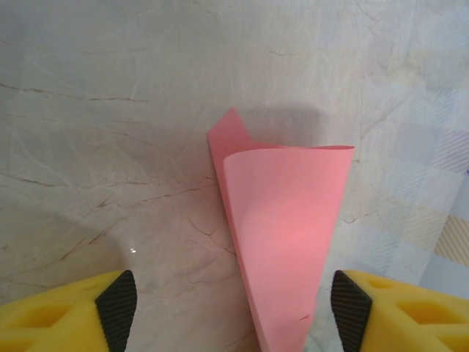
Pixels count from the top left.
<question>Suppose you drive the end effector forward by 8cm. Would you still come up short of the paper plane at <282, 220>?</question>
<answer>no</answer>
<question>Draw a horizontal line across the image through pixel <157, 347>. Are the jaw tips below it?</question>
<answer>No.</answer>
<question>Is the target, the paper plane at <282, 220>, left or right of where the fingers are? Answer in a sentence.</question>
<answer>To grasp the paper plane at <282, 220>, the jaws have to slide right.</answer>
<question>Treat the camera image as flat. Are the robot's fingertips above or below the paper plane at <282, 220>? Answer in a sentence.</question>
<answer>In the camera image, the robot's fingertips are below the paper plane at <282, 220>.</answer>
